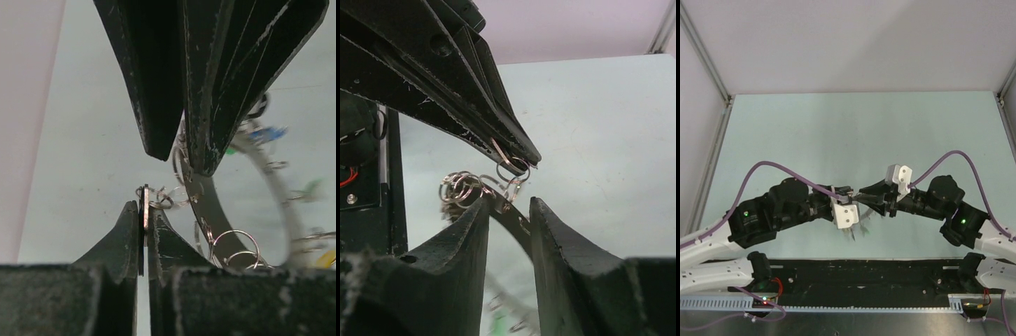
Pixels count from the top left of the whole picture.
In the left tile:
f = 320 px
**Question:** Which of the spot at <42, 122> and the spot at <302, 68> is at the front, depth-wise?
**Answer:** the spot at <302, 68>

**Question:** does the camera sit more than 0.9 m from the spot at <99, 224>
**Answer:** no

**Question:** Distance of the spot at <231, 207> from the lens? Measure in meters.
**Answer:** ~0.410 m

**Question:** Compared with the spot at <318, 256>, is the spot at <23, 71> farther from the camera?
**Answer:** yes

**Question:** depth from camera for the spot at <197, 141>
Measure in meters.
**Answer:** ~0.118 m

**Question:** How much distance lies between the spot at <231, 207> and the spot at <197, 141>, point to point? Measure in meters.
**Answer:** ~0.306 m

